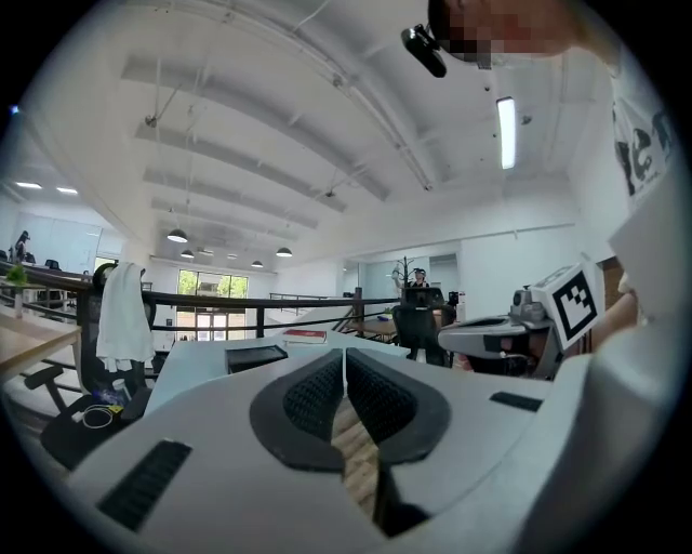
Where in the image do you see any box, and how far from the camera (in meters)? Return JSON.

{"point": [256, 354], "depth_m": 0.60}

